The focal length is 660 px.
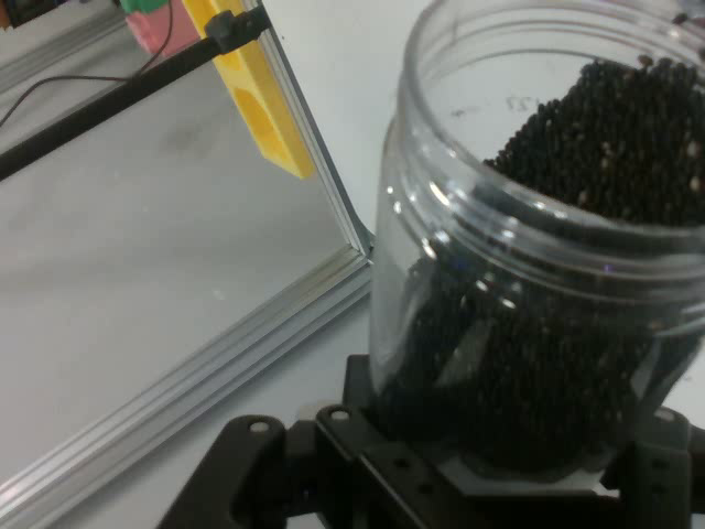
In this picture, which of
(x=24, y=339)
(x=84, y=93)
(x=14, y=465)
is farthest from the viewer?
(x=84, y=93)

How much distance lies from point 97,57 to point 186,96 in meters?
0.997

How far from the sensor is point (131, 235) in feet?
4.674

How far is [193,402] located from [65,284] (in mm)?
583

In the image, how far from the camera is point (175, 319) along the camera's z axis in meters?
1.154

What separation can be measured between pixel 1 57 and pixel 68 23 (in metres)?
0.351

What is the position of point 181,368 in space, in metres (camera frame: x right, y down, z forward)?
(-0.239, 0.146, 0.932)

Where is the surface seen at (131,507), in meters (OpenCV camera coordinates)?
(-0.281, 0.310, 0.856)

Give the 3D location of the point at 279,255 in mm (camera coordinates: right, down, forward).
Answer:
(-132, -17, 1193)

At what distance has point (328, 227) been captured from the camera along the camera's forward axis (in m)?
1.201

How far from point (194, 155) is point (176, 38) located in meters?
0.644

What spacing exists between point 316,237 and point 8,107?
2093mm

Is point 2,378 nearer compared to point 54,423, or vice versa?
point 54,423

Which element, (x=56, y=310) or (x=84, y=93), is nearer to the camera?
(x=56, y=310)

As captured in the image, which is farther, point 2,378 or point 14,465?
point 2,378

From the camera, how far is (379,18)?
0.475 metres

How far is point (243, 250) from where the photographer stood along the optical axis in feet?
4.068

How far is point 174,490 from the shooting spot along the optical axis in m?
0.854

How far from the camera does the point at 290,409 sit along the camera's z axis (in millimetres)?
891

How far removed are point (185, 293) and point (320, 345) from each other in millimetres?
350

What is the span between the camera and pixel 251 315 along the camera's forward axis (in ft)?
3.169

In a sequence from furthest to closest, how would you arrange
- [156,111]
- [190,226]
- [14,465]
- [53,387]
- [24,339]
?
[156,111]
[190,226]
[24,339]
[53,387]
[14,465]

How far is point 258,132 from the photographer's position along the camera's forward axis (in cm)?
100.9
